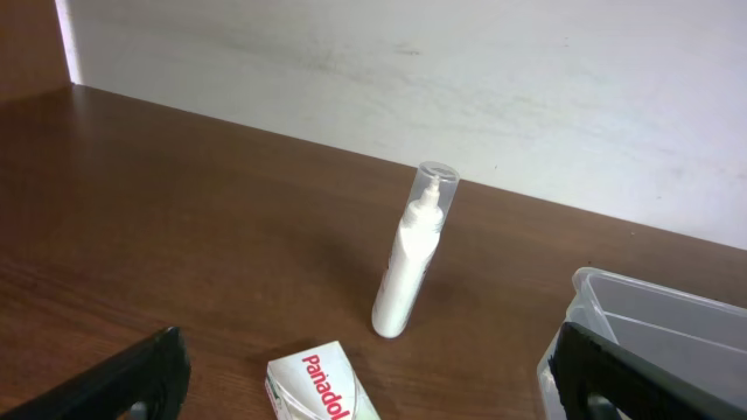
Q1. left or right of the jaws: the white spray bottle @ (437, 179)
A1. right

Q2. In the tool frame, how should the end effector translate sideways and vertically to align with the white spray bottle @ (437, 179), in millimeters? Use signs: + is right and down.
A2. (42, 21)

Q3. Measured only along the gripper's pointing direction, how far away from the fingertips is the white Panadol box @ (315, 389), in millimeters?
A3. 86

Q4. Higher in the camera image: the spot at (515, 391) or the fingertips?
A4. the fingertips

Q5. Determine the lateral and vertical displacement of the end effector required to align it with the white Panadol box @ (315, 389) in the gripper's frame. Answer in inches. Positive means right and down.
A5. (-1.4, 4.9)

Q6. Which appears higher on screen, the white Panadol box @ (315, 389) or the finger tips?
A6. the finger tips

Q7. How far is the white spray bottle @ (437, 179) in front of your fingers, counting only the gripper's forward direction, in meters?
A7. 0.168

